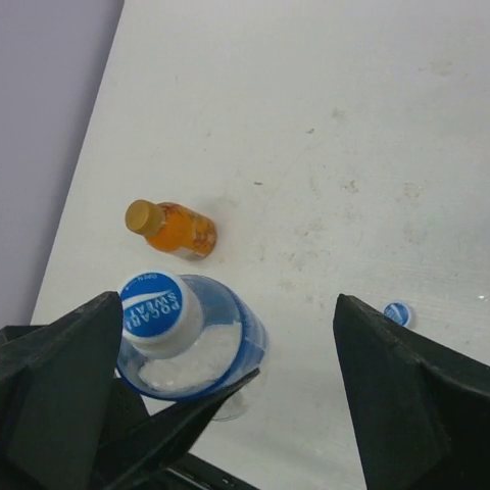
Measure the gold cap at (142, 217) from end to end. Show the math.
Real size ≈ 4.3 cm
Edge pixels: (127, 212), (162, 224)
Size in the image = √((162 - 127)² + (224 - 212)²) = 37 px
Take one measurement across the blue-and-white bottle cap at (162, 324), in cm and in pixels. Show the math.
Real size ≈ 3.4 cm
Edge pixels: (158, 271), (165, 357)
Size in the image = √((165 - 158)² + (357 - 271)²) = 86 px
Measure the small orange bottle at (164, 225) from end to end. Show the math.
Real size ≈ 12.3 cm
Edge pixels: (125, 213), (215, 242)
Size in the image = √((215 - 125)² + (242 - 213)²) = 95 px
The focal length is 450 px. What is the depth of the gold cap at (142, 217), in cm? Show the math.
Depth = focal length × real size / size in the image = 450 × 4.3 / 37 = 52.3 cm
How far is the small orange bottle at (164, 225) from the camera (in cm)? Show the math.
Depth = focal length × real size / size in the image = 450 × 12.3 / 95 = 58.3 cm
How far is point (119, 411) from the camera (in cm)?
25.0
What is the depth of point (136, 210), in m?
0.516
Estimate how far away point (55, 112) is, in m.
0.777
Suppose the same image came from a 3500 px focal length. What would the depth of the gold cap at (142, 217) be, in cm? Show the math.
Depth = focal length × real size / size in the image = 3500 × 4.3 / 37 = 406.8 cm
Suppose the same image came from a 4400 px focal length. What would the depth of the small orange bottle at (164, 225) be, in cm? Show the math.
Depth = focal length × real size / size in the image = 4400 × 12.3 / 95 = 569.7 cm
